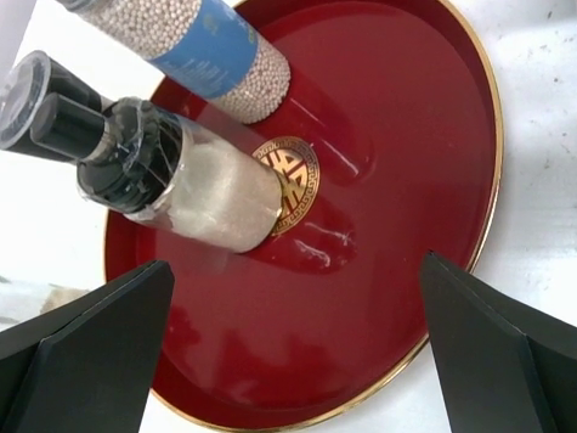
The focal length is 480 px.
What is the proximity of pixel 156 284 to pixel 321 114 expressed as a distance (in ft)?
0.68

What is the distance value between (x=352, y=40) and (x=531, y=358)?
11.14 inches

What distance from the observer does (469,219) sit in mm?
237

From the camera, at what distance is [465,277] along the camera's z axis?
117mm

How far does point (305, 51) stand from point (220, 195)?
5.49 inches

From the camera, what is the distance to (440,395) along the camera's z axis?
8.94 inches

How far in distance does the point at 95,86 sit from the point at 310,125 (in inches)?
12.22

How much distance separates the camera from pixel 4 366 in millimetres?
73

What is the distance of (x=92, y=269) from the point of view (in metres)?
0.43

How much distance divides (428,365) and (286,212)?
0.419ft

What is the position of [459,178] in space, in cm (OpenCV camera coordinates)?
(9.0, -2.0, 24.6)

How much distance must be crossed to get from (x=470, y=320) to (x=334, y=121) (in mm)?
224

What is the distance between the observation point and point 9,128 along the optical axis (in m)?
0.27

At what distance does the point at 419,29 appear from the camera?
28.7 cm

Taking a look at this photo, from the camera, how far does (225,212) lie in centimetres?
27.5

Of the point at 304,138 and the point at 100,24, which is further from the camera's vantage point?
the point at 304,138

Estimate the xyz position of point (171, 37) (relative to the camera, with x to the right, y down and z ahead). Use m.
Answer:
(-0.065, -0.100, 0.268)

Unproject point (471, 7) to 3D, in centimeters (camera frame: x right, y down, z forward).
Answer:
(10.9, -12.4, 27.5)

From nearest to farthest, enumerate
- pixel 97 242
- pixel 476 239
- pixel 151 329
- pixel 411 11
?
1. pixel 151 329
2. pixel 476 239
3. pixel 411 11
4. pixel 97 242

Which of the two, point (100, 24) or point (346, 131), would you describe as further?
point (346, 131)

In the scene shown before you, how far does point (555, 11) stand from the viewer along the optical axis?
24.4 centimetres

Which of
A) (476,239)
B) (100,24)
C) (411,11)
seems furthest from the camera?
(411,11)

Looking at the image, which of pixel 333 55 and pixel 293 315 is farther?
pixel 333 55
